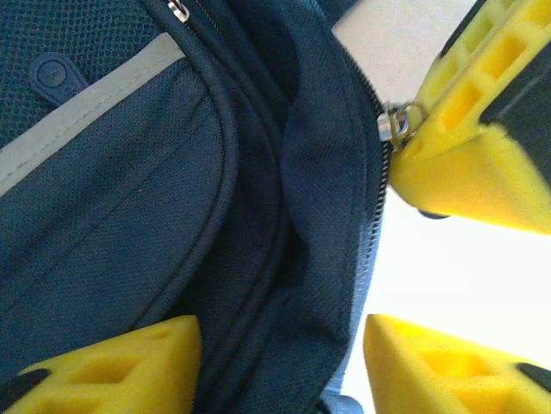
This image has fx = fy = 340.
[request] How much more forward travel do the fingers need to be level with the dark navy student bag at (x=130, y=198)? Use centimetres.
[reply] 2.2
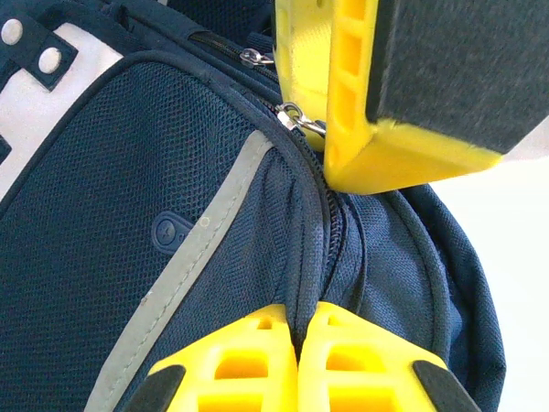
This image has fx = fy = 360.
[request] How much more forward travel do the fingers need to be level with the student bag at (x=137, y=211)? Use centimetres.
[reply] 3.5
